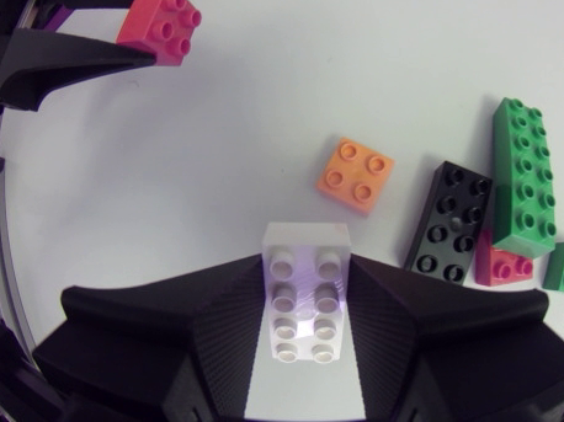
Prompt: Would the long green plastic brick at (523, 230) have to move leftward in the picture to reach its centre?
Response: yes

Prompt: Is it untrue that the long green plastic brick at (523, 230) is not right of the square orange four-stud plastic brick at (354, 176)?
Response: yes

